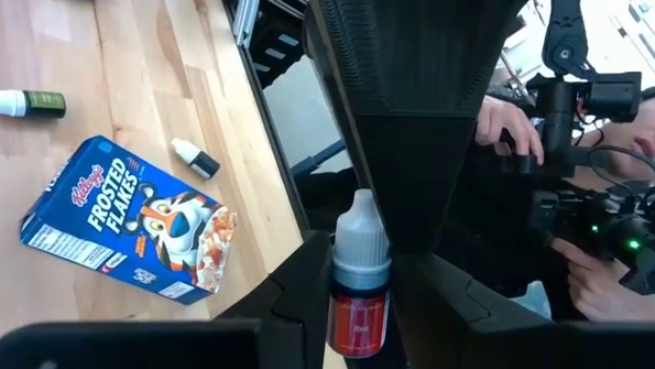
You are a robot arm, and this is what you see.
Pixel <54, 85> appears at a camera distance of 277 mm.
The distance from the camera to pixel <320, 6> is 70 mm.
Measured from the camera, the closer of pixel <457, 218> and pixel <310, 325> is pixel <310, 325>.
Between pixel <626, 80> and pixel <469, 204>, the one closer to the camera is pixel <626, 80>.
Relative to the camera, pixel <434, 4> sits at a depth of 71 mm.
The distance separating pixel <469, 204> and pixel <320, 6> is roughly 528 mm.
